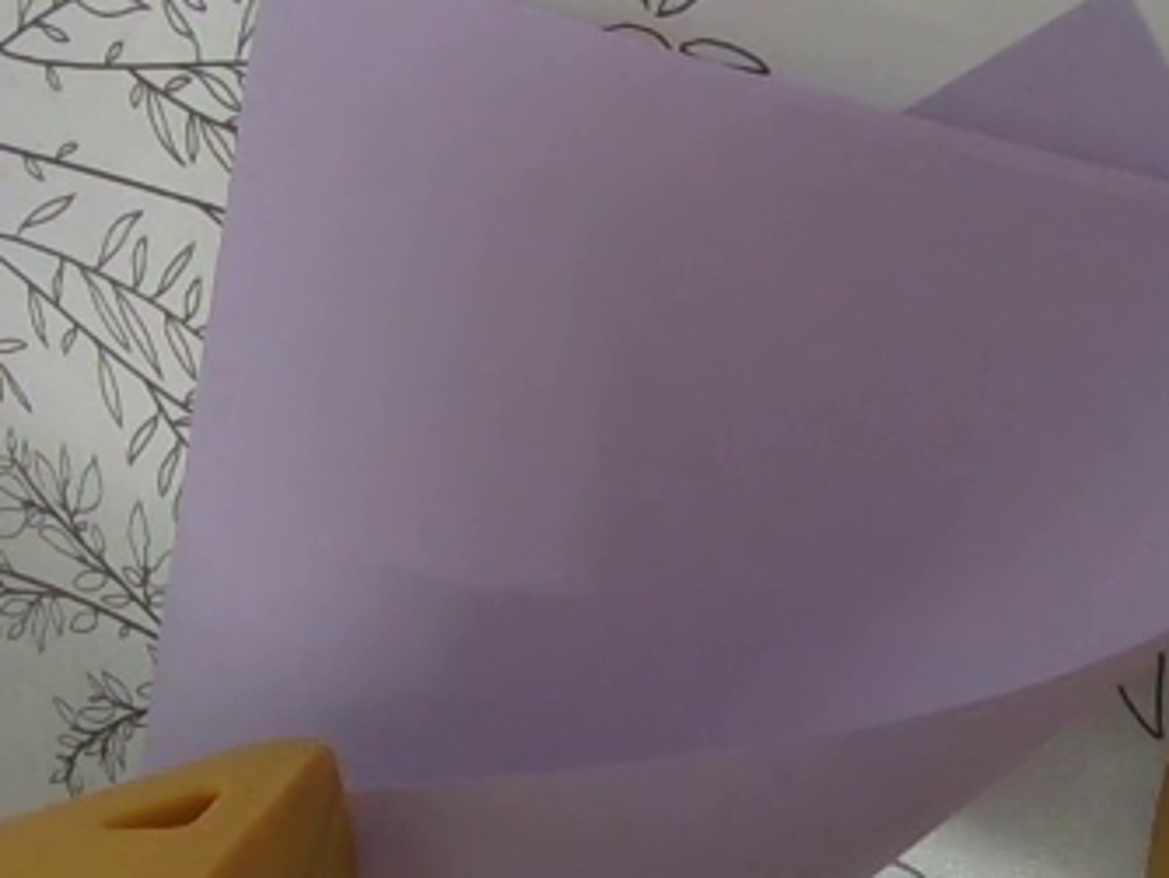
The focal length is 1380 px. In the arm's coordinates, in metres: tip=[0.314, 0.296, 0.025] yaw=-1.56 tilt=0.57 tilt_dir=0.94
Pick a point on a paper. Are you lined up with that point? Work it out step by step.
Paper: at (701, 449)
Spot straight below the gripper: (803, 763)
Gap right in the image ≈ -0.008 m
Gap up in the image ≈ 0.023 m
Image right, in the arm's axes = (cos(yaw), sin(yaw)) = (cos(-1.56), sin(-1.56)) = (0.011, -1.000)
Image up, in the arm's axes = (-sin(yaw), cos(yaw)) = (1.000, 0.011)
Move = gap right × image right + gap up × image up = -0.008 × (0.011, -1.000) + 0.023 × (1.000, 0.011) = (0.023, 0.008) m
Goal = tip + move = (0.314, 0.296) + (0.023, 0.008) = (0.337, 0.304) m
Distance to move = √(0.023² + 0.008²) = 0.024 m
Lined up (within 0.02 m)? 0.024 ≥ 0.02, so no
